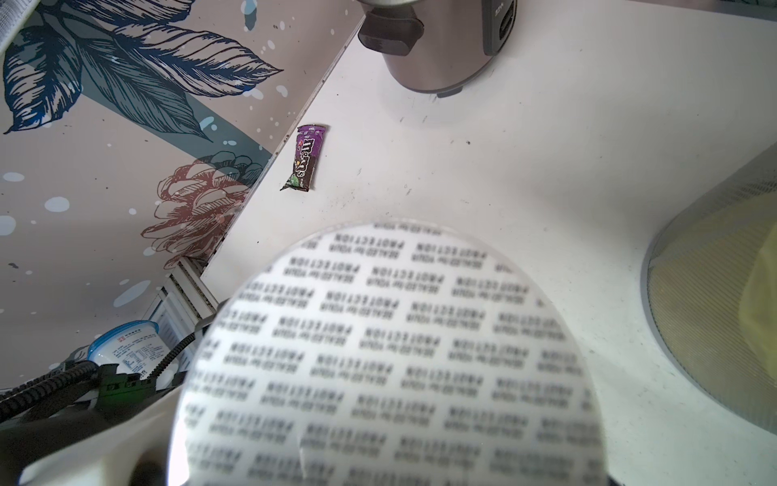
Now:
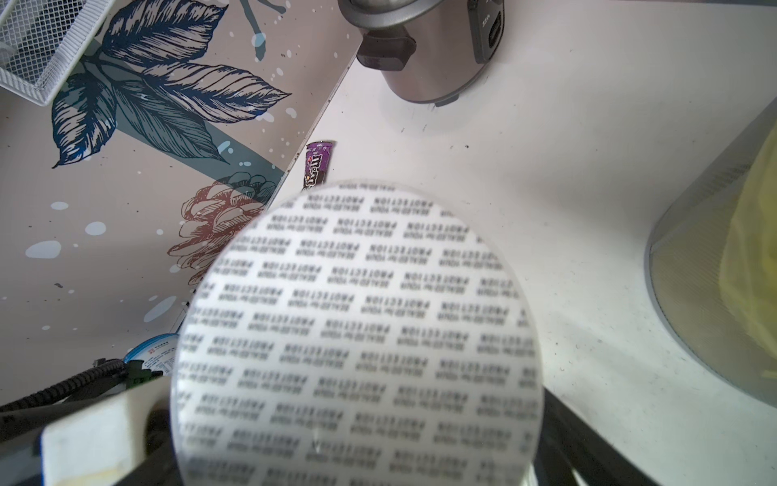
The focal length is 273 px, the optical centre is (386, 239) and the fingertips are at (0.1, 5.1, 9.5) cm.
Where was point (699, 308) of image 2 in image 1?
[695, 328]
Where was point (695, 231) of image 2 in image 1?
[704, 252]
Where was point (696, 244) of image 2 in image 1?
[705, 265]
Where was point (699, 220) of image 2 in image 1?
[709, 241]
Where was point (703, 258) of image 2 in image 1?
[709, 279]
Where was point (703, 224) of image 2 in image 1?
[715, 246]
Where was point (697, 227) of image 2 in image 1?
[707, 248]
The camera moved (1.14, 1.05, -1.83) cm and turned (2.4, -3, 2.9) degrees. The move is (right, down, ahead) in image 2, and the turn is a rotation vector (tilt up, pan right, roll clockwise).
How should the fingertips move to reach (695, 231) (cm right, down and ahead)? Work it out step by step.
Match in image 1: (704, 252)
Lens distortion: small
Without the rotation = (704, 252) rotated by (-2.4, 3, -2.9) degrees = (741, 247)
Shift in x = 741 − 695 = 46 px
Pixels from centre = 741 − 386 = 355 px
Depth = (focal length × move right − pixels from centre × move ahead) ÷ shift = (273 × 1.14 − 355 × (-1.83)) ÷ 46 = (311.22 − (-649.65)) ÷ 46 = 960.87 ÷ 46 = 20.9 cm
Right of the camera = (x − centre x) × depth ÷ focal length = (695 − 386) × 20.9 ÷ 273 = 23.7 cm
Down from the camera = (y − centre y) × depth ÷ focal length = (231 − 239) × 20.9 ÷ 273 = -0.6 cm
Offset = (right, down, depth) − fingertips = (23.7, -0.6, 20.9) − (0.1, 5.1, 9.5) = (23.6, -5.7, 11.4) cm
If I closed now, would that point be between the fingertips? no
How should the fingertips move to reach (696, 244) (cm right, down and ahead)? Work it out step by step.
Match in image 1: (705, 265)
Lens distortion: small
Without the rotation = (705, 265) rotated by (-2.4, 3, -2.9) degrees = (744, 261)
Shift in x = 744 − 696 = 48 px
Pixels from centre = 744 − 386 = 358 px
Depth = (focal length × move right − pixels from centre × move ahead) ÷ shift = (273 × 1.14 − 358 × (-1.83)) ÷ 48 = (311.22 − (-655.14)) ÷ 48 = 966.36 ÷ 48 = 20.1 cm
Right of the camera ≈ 23.0 cm
Down from the camera ≈ 0.3 cm
Offset = (right, down, depth) − fingertips = (23.0, 0.3, 20.1) − (0.1, 5.1, 9.5) = (22.9, -4.8, 10.6) cm
If I closed now, would that point be between the fingertips? no
